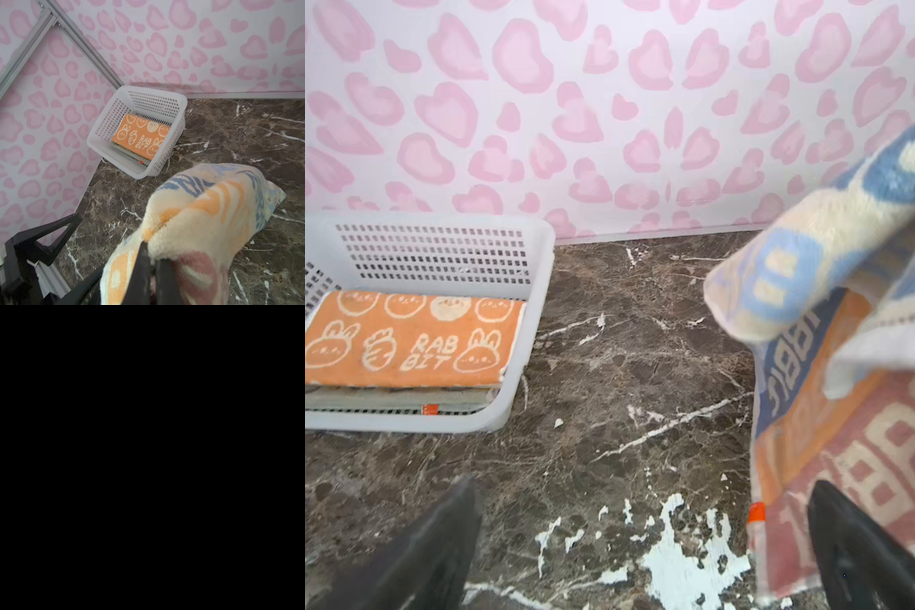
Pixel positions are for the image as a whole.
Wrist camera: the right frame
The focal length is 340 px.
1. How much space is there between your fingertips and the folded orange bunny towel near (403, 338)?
0.430 m.
